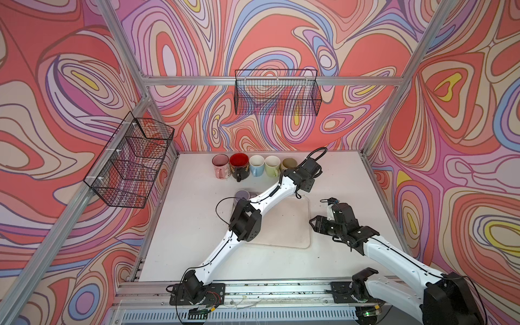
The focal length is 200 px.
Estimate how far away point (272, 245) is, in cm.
86.3
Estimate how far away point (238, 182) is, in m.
1.027
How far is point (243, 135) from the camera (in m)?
1.184
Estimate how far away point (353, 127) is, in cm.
114.7
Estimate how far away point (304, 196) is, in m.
1.020
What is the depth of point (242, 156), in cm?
105.4
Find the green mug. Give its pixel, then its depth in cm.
(272, 166), 102.8 cm
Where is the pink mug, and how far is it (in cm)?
(220, 162), 106.4 cm
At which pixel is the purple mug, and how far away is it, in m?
(241, 194), 0.940 m
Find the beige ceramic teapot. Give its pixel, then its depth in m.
(285, 163), 1.092 m
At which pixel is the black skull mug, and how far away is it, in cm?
(239, 165), 102.0 cm
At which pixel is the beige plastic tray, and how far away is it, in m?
(287, 224), 0.917 m
